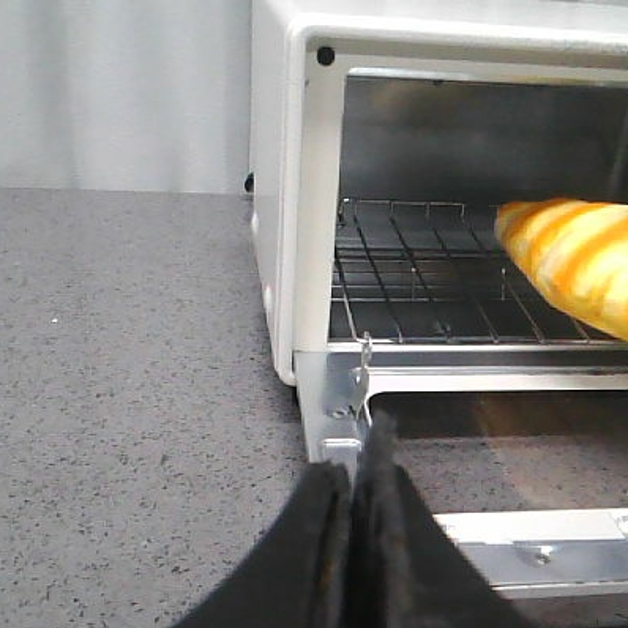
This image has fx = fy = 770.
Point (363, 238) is 40 millimetres above the work surface.
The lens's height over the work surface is 238 millimetres.
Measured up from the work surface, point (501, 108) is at 127 millimetres.
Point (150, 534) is 0 millimetres above the work surface.
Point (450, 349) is 42 millimetres above the work surface.
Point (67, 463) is 0 millimetres above the work surface.
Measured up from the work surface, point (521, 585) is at 32 millimetres.
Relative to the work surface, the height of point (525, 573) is 33 millimetres.
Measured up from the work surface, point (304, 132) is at 157 millimetres.
